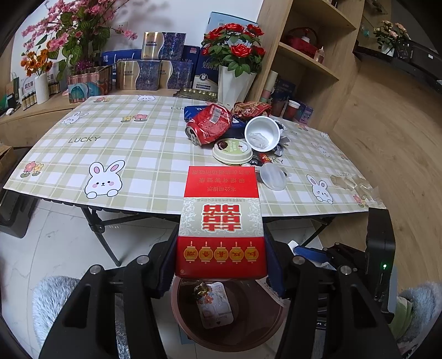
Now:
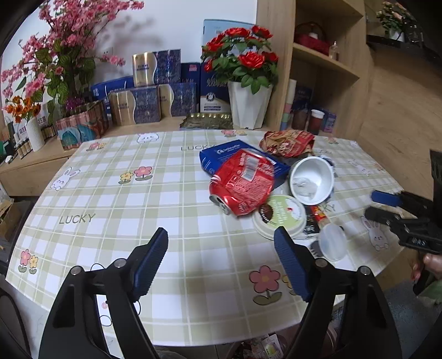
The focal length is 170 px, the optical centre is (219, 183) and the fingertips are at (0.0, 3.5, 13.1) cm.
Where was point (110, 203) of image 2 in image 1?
[113, 131]
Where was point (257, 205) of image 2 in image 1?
[216, 136]
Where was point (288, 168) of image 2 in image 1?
[245, 123]
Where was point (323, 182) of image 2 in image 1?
[273, 140]
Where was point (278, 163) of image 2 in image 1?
[241, 122]
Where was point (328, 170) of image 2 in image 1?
[277, 131]
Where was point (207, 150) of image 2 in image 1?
[190, 106]
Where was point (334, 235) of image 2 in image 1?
[274, 172]
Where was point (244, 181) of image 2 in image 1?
[210, 123]
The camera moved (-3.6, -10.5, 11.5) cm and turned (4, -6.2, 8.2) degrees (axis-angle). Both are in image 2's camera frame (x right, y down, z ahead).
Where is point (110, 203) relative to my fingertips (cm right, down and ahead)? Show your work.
Same point in image 1: (113, 131)
Lens distortion: too large to triangulate
Depth ≈ 26.9 cm
Right of the camera ≈ -20.3 cm
Down from the camera ≈ 3.7 cm
From the fingertips = (right, down, depth) - fingertips = (-20.3, 3.7, 26.9) - (0.0, 3.5, 13.1) = (-20.3, 0.2, 13.8) cm
Would closing now pinch that exact spot? no
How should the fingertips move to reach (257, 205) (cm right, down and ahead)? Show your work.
Same point in image 1: (216, 136)
Lens distortion: small
Corrected for the turn = (216, 136) rotated by (-4, 6.2, -8.2) degrees = (229, 148)
Shift in y = 148 - 205 = -57 px
Pixels from centre = 148 - 183 = -35 px
Depth = (focal length * move down - pixels from centre * move ahead) / shift = (170 * (-10.5) - (-35) * 11.5) / (-57) = (-1785 - (-402.5)) / (-57) = -1382.5 / (-57) = 24.3 cm
Right of the camera = (x - centre x) * depth / focal length = (257 - 219) * 24.3 / 170 = 5.4 cm
Down from the camera = (y - centre y) * depth / focal length = (205 - 183) * 24.3 / 170 = 3.1 cm
From the fingertips = (right, down, depth) - fingertips = (5.4, 3.1, 24.3) - (0.0, 3.5, 13.1) = (5.4, -0.4, 11.2) cm
Would closing now pinch that exact spot? no
